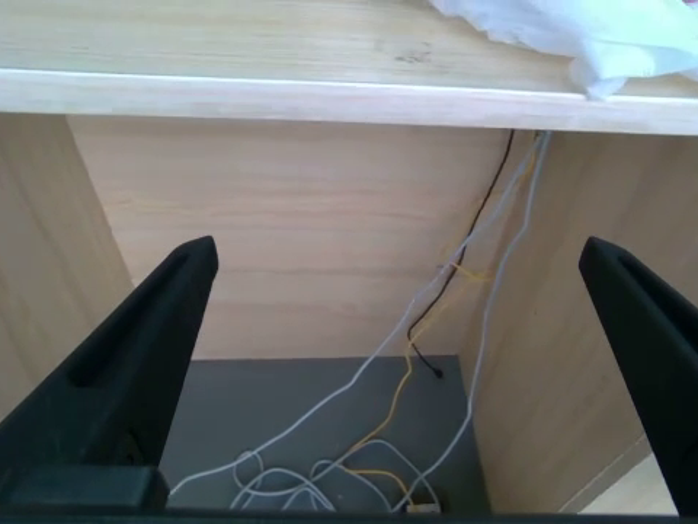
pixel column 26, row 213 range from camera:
60.8 cm
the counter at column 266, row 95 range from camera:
20.8 cm
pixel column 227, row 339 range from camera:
107.8 cm
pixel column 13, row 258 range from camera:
58.2 cm
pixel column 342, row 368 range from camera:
112.5 cm
